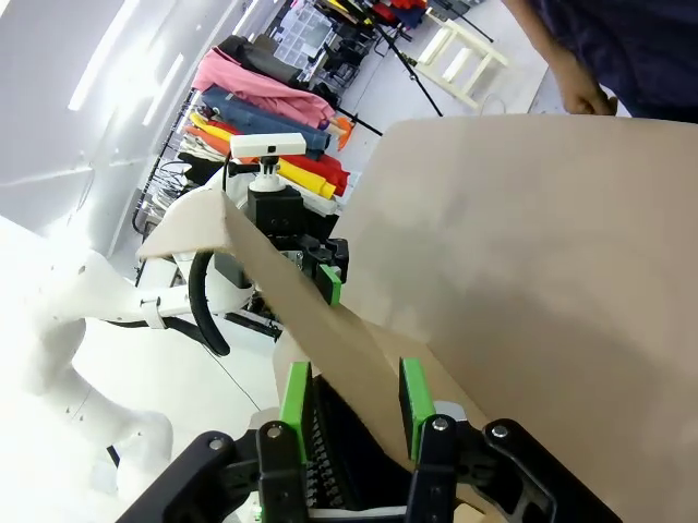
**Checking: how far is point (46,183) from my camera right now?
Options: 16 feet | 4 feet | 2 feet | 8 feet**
8 feet

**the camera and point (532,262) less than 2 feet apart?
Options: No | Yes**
Yes

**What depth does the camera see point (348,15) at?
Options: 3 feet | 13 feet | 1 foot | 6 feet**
13 feet

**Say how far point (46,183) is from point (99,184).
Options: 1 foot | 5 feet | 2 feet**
5 feet

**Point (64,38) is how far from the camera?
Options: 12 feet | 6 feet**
6 feet

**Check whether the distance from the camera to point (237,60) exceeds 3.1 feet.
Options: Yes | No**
Yes

